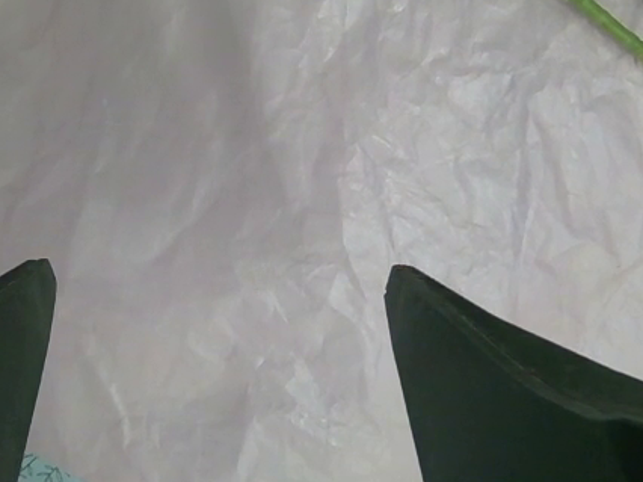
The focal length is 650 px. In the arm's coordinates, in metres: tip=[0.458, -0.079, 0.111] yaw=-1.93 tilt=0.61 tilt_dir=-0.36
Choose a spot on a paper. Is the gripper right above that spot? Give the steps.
Paper: at (267, 117)
Where the gripper would land: (228, 172)
Error right in the image ≈ 0.015 m
Error up in the image ≈ 0.020 m
Image right, in the arm's axes = (cos(yaw), sin(yaw)) = (cos(-1.93), sin(-1.93)) = (-0.352, -0.936)
Image up, in the arm's axes = (-sin(yaw), cos(yaw)) = (0.936, -0.352)
Move = error right · image right + error up · image up = 0.015 · (-0.352, -0.936) + 0.020 · (0.936, -0.352) = (0.013, -0.021) m
Target = tip + move = (0.458, -0.079) + (0.013, -0.021) = (0.471, -0.100) m
Length of the move = √(0.013² + (-0.021)²) = 0.025 m
Lined up (within 0.02 m)? 0.025 ≥ 0.02, so no
